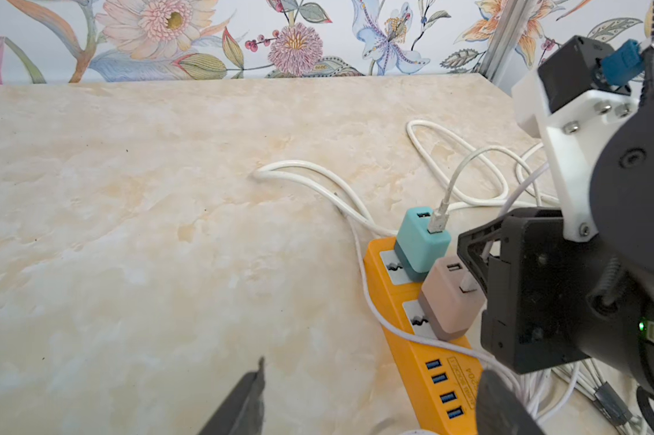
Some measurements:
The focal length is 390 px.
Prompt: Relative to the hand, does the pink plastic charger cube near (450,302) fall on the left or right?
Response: The answer is right.

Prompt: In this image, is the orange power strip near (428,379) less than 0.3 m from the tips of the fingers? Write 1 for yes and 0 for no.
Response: 1

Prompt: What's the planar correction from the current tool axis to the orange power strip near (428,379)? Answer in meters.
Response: Move 0.037 m right and 0.142 m down.

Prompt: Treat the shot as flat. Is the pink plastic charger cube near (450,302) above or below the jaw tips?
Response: In the shot, the pink plastic charger cube near (450,302) is above the jaw tips.

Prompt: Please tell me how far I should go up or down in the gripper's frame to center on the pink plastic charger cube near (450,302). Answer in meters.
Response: It's 0.108 m down in the gripper's frame.

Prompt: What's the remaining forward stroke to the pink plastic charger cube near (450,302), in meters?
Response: 0.141 m forward.

